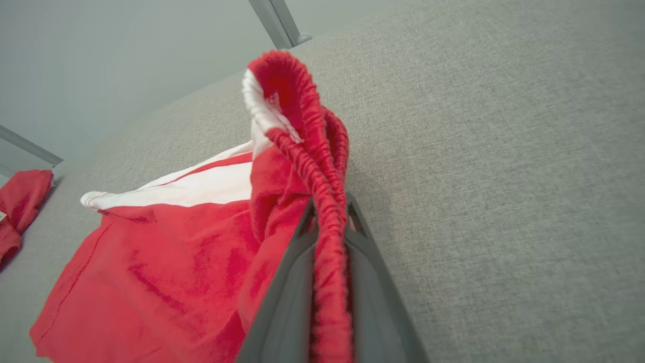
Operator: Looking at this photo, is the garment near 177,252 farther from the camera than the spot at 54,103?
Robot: no
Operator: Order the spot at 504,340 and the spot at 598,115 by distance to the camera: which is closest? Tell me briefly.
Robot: The nearer one is the spot at 504,340.
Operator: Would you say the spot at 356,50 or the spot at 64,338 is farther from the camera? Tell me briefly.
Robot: The more distant is the spot at 356,50.
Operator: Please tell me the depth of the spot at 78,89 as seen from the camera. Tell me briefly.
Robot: I'd say 0.652 metres.
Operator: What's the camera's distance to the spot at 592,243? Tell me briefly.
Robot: 0.100 metres or so.
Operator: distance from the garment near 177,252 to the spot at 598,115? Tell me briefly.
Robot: About 0.256 metres, straight-line.
